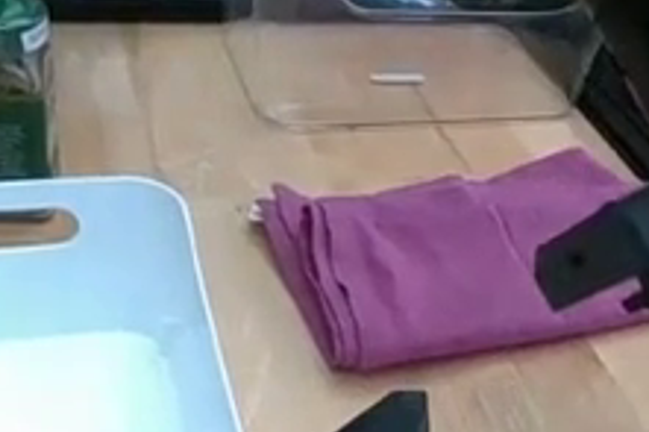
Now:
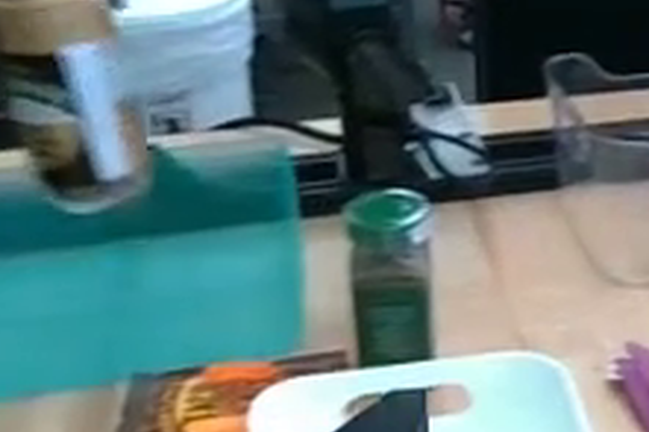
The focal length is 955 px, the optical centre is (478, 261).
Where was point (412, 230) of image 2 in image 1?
[24, 35]
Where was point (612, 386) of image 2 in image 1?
[253, 228]
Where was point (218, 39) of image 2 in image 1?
out of view
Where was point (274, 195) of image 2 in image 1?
out of view
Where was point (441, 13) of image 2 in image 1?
out of view
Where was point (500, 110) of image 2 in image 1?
out of view
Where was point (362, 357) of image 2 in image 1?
out of view
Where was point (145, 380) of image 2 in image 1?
out of view
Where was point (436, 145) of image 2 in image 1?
out of view
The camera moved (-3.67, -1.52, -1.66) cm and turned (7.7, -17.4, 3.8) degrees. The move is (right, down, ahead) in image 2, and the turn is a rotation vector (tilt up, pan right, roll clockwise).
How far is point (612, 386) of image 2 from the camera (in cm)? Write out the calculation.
Same point in image 1: (253, 228)
Lens distortion: small
With the camera's turn undone = (253, 228) rotated by (-7.7, 17.4, -3.8) degrees = (550, 362)
Disparity in x = 550 − 612 = -62 px
Pixels from centre = 550 − 478 = 72 px
Depth = (focal length × move right − pixels from centre × move ahead) ÷ disparity = (955 × (-3.67) − 72 × (-1.66)) ÷ (-62) = (-3504.85 − (-119.52)) ÷ (-62) = -3385.33 ÷ (-62) = 54.6 cm
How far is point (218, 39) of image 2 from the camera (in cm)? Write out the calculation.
Same point in image 1: out of view, so can't triangulate
Estimated depth ≈ 209.0 cm
